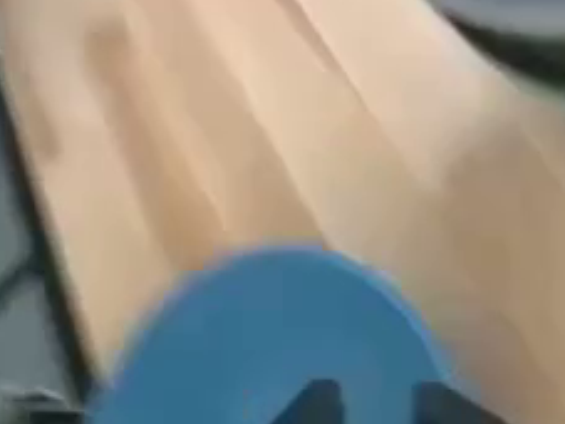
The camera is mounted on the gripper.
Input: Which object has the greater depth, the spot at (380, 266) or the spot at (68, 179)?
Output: spot at (68, 179)
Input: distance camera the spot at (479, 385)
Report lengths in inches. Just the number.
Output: 11.1
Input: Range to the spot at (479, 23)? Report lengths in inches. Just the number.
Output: 7.5
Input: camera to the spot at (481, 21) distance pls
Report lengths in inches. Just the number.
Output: 7.4
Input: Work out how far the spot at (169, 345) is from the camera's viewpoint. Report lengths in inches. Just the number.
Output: 11.7
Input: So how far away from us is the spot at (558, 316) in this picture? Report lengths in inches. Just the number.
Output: 10.7
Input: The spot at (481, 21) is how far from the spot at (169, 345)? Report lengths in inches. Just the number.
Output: 6.6
